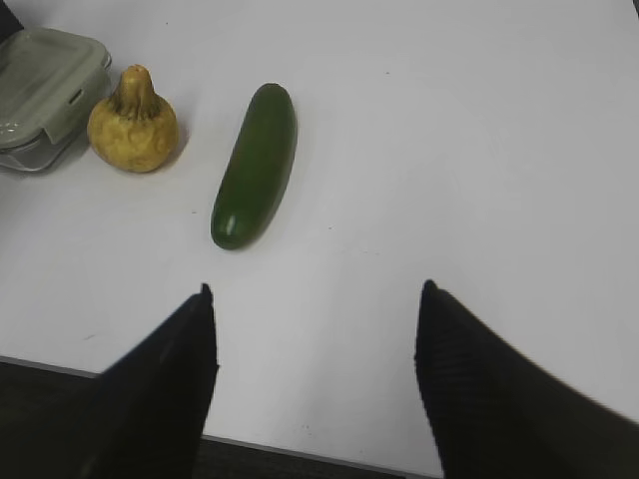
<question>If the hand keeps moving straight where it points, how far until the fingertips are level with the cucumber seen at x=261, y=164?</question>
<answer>About 280 mm</answer>
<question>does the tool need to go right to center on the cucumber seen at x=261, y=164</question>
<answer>No</answer>
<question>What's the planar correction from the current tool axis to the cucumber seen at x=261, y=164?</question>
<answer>40 mm left; 48 mm down</answer>
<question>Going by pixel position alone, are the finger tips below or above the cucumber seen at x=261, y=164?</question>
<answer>Below</answer>
